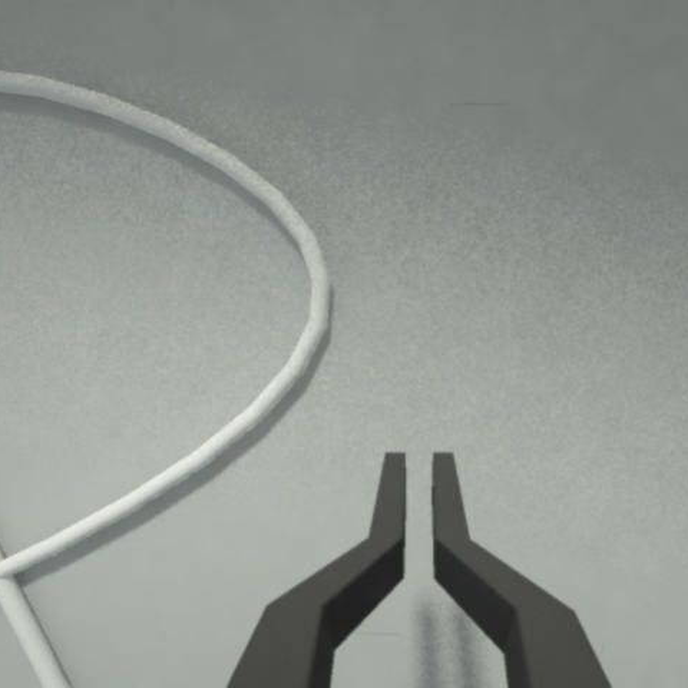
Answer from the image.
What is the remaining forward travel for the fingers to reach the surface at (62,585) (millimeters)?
6 millimeters

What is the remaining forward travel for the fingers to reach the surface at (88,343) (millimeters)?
52 millimeters

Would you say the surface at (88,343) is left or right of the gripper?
left

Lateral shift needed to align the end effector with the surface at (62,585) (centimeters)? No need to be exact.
left by 12 centimeters

